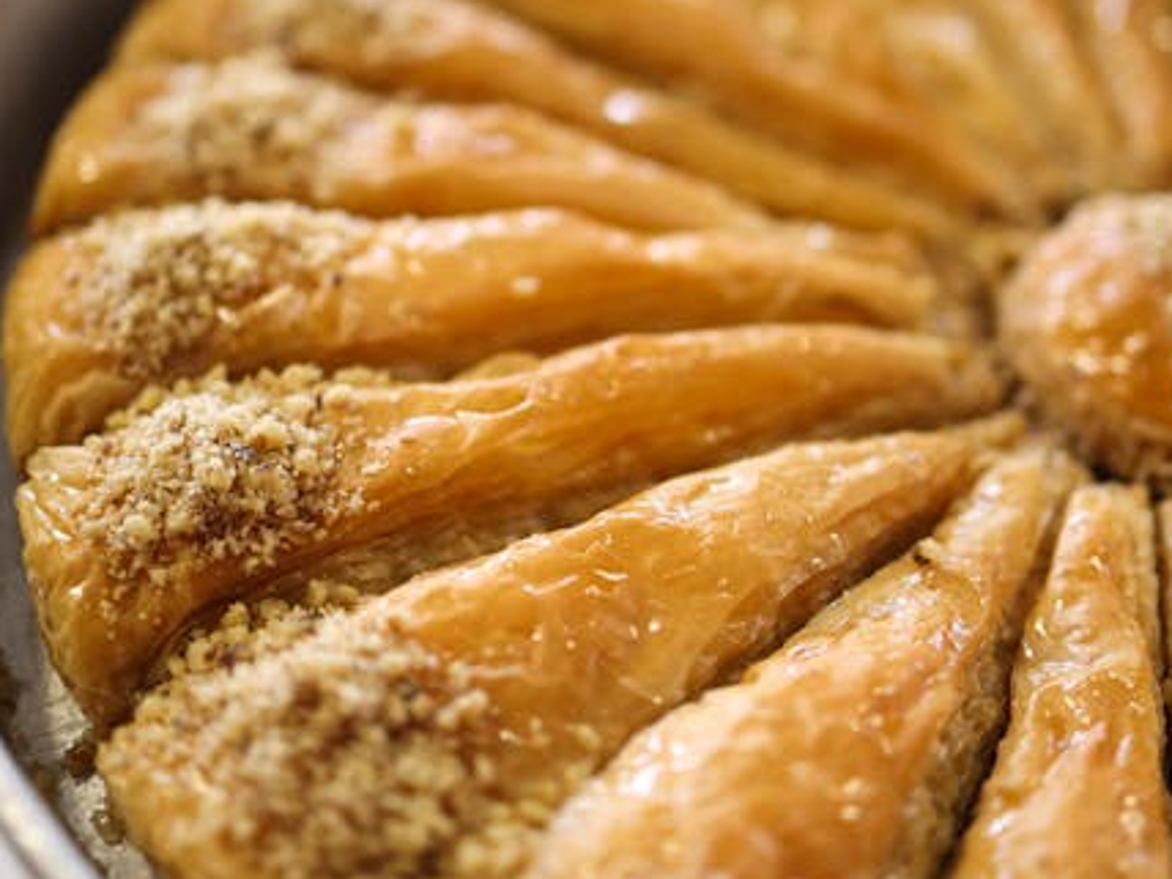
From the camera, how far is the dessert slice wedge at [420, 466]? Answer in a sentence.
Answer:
Along the camera's viewing axis, the dessert slice wedge at [420, 466] is 16.9 in out.
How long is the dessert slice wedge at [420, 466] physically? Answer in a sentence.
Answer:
Physically, the dessert slice wedge at [420, 466] is about 5.9 in in length.
